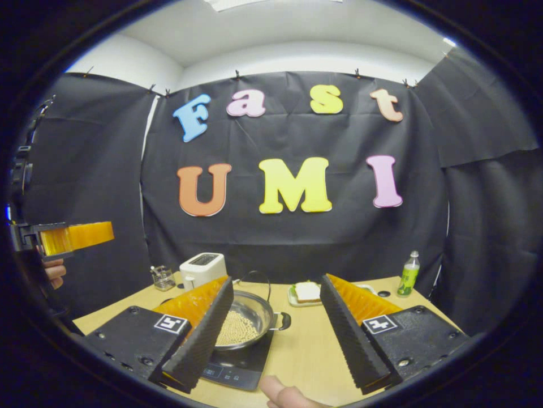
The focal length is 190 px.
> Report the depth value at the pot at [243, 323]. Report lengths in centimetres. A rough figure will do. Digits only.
39
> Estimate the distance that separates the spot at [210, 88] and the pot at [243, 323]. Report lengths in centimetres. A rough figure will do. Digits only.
150
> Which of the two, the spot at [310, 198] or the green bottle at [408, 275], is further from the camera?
spot at [310, 198]
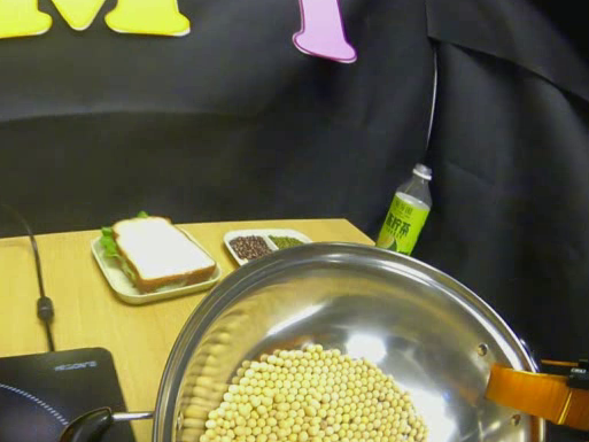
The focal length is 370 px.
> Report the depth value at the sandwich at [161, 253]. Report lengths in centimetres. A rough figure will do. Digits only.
43
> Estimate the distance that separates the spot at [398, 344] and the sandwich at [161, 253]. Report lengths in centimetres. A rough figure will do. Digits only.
31
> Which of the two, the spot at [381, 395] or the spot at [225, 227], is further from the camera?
spot at [225, 227]
